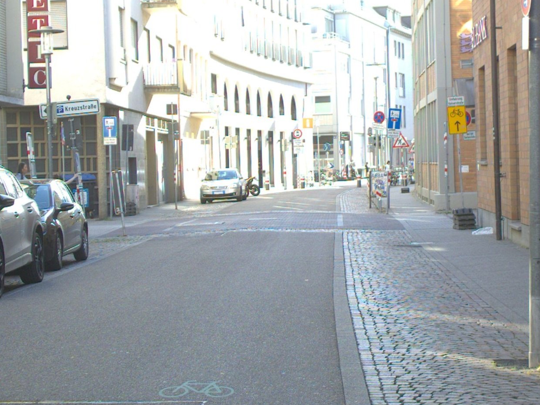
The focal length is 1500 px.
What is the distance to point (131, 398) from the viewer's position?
9.81m

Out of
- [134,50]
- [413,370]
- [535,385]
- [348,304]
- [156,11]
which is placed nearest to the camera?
[535,385]

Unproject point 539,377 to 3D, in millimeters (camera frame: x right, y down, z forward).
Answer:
(1939, 1248, 10820)

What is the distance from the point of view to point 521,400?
974cm

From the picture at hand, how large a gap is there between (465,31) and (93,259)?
2283cm

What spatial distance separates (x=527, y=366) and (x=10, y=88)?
24.2m

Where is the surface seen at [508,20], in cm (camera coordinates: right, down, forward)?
(454, -344, 2854)

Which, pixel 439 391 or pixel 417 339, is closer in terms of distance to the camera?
pixel 439 391

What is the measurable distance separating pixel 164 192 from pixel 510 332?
46.2m

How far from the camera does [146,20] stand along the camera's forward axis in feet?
175

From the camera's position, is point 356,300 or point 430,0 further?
point 430,0

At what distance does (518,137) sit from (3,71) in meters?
11.6

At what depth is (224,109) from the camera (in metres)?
71.5

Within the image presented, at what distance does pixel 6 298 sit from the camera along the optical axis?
17.9m

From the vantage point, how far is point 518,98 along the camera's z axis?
1122 inches

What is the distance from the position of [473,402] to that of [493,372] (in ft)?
4.38

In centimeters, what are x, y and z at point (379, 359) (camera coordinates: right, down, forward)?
(86, 122, 1170)

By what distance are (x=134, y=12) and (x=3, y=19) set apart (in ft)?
54.6

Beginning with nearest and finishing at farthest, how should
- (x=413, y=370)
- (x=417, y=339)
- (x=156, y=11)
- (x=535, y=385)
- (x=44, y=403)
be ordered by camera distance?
(x=44, y=403)
(x=535, y=385)
(x=413, y=370)
(x=417, y=339)
(x=156, y=11)

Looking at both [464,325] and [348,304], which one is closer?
[464,325]

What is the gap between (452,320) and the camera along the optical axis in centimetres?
1435

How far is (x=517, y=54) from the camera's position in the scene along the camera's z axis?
2822 centimetres

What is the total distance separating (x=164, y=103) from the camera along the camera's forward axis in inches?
2250
